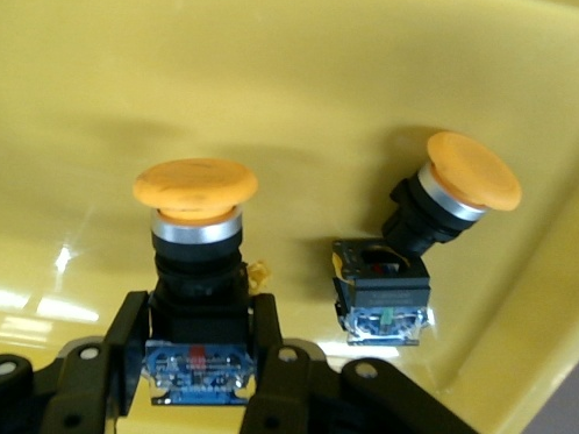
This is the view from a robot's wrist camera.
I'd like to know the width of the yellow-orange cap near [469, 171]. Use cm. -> 4 cm
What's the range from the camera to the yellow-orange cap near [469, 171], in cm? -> 16 cm
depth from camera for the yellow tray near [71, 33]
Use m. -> 0.16 m
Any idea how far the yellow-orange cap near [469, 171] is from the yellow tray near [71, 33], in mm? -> 153 mm
